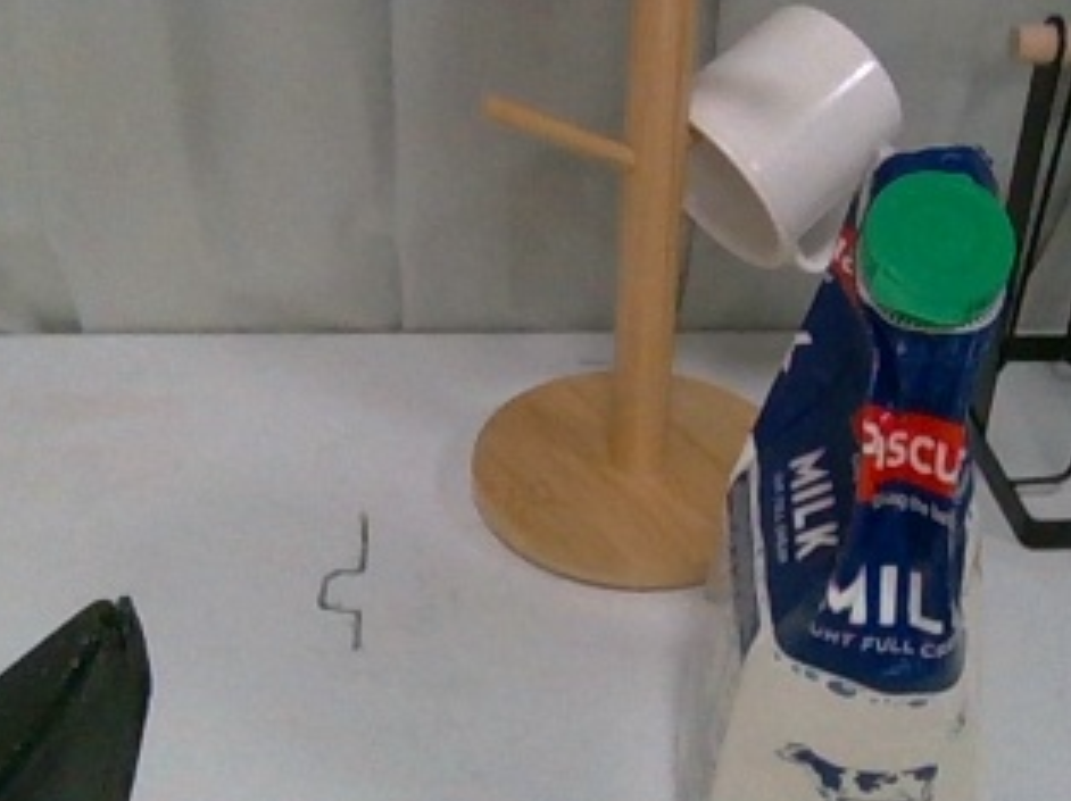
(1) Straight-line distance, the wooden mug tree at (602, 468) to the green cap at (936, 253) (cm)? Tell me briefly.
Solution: Close to 26.4 cm.
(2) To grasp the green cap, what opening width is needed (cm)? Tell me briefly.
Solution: Around 3.0 cm, I'd say.
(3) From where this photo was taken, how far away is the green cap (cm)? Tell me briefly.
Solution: Approximately 26.6 cm.
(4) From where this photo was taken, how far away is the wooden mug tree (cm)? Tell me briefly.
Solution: 51.6 cm from the camera.
